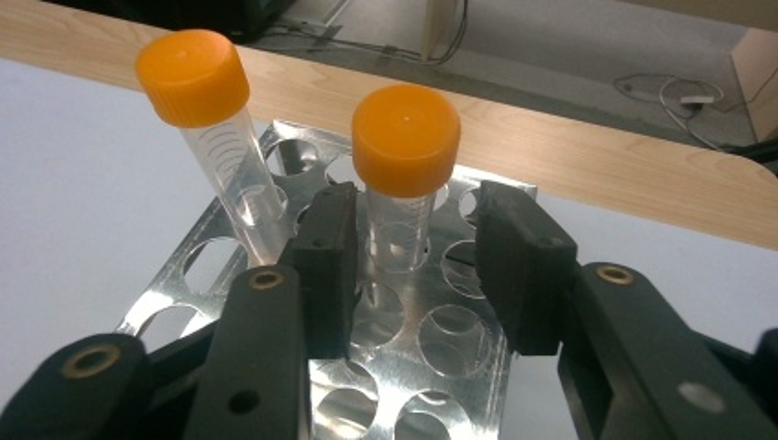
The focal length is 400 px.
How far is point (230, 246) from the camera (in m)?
0.203
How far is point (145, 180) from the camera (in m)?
0.227
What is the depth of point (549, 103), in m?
1.403
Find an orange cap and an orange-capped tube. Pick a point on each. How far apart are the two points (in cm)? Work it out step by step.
Orange cap: at (189, 74), depth ≈ 8.0 cm
Orange-capped tube: at (406, 118), depth ≈ 7.1 cm
Offset in the image plane ≈ 4.5 cm
Depth offset = 8.0 - 7.1 = 0.9 cm
Straight-line distance = √(offset in the image plane² + depth offset²) = √(4.5² + 0.9²) = 4.6 cm
